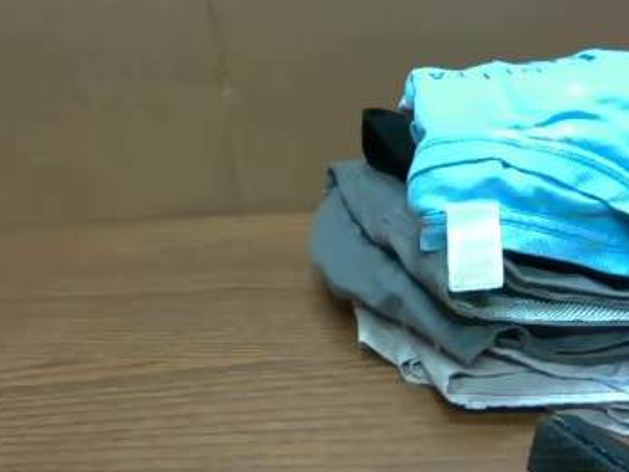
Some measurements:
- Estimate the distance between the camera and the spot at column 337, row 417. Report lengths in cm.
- 36.3 cm.
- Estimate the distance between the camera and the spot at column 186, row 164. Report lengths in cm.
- 62.4 cm.
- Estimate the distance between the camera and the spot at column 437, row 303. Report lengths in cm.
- 34.5 cm.
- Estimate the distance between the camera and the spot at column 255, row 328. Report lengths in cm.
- 45.0 cm.
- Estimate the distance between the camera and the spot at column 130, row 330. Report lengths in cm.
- 45.5 cm.
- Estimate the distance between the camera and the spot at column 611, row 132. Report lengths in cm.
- 33.3 cm.
